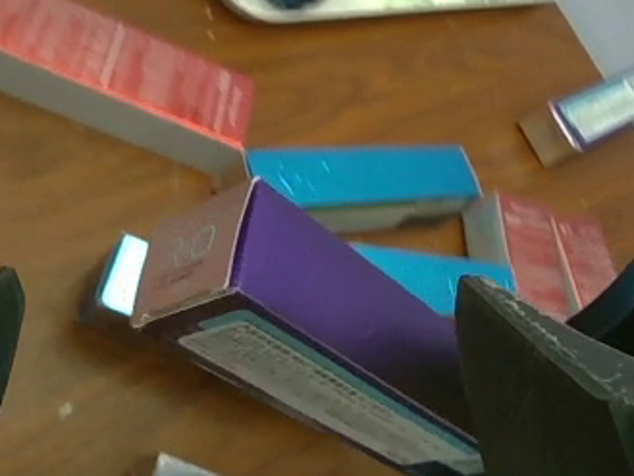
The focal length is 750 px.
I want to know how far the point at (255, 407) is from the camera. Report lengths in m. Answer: I'd say 0.445 m.
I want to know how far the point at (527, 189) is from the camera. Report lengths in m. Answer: I'd say 0.653 m.
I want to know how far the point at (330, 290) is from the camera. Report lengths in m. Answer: I'd say 0.234 m.
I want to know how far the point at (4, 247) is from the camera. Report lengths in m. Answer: I'd say 0.401 m.
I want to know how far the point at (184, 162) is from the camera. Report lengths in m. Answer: I'd say 0.480 m.
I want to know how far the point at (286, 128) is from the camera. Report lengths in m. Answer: I'd say 0.539 m.
